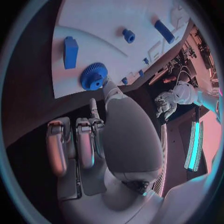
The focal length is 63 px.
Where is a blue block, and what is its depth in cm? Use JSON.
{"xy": [70, 51], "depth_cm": 4.2}
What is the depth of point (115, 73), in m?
0.174
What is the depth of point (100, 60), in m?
0.101
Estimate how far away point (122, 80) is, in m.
0.237
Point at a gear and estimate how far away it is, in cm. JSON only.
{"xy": [94, 76], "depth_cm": 11.1}
